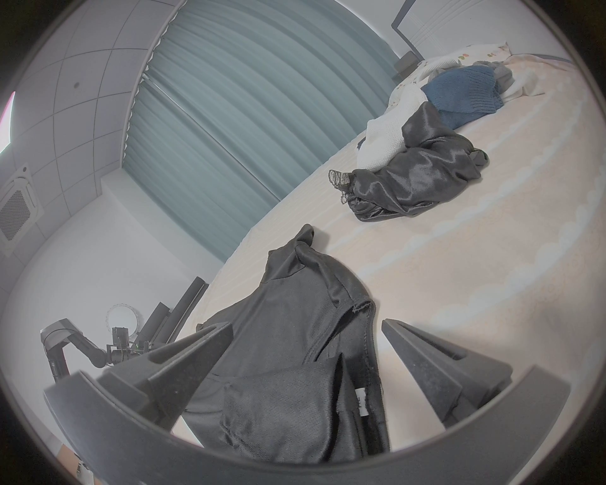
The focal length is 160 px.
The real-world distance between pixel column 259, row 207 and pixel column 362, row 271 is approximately seventy inches.
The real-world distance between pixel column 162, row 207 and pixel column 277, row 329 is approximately one hundred fifteen inches.
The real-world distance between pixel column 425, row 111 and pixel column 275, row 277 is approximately fourteen inches.
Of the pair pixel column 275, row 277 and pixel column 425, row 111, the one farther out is pixel column 275, row 277.
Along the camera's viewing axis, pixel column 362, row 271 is seven inches out.
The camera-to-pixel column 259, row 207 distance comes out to seventy-one inches.
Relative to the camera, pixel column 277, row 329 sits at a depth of eight inches.
